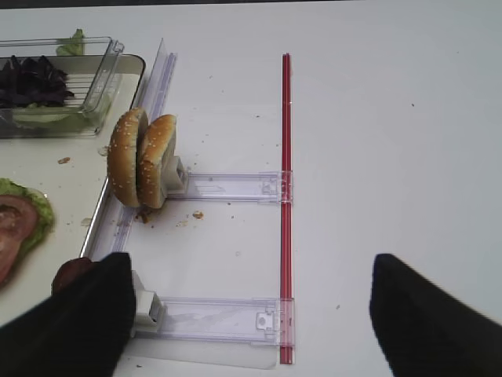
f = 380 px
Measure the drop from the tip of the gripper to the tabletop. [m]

0.222 metres

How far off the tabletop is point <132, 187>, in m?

0.067 metres

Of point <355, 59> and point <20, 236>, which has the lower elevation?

Point <355, 59>

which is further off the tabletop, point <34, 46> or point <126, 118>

Point <126, 118>

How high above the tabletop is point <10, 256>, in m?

0.024 metres

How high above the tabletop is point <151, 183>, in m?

0.065 metres

